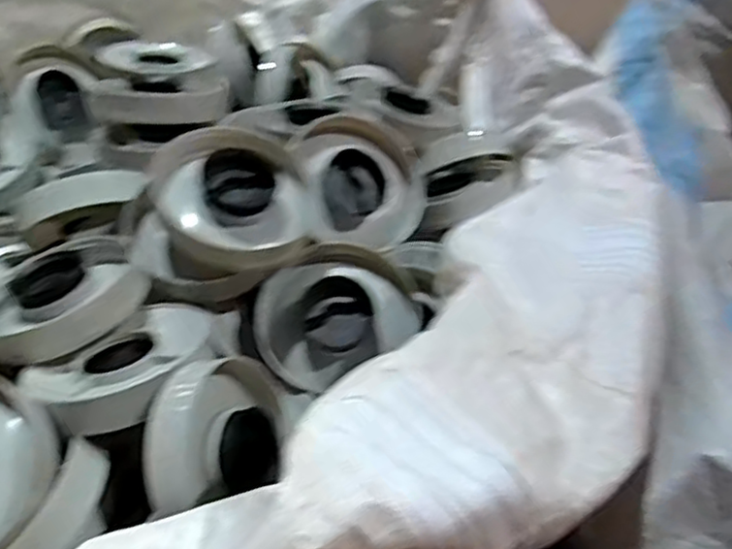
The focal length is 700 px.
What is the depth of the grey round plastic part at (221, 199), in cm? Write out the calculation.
Opposite edges: (147, 198), (313, 198)
Actual size ≈ 16.1 cm
Apparent size = 313 − 147 = 166 px
Distance = focal length × actual size ÷ apparent size = 700 × 16.1 ÷ 166 = 67.9 cm
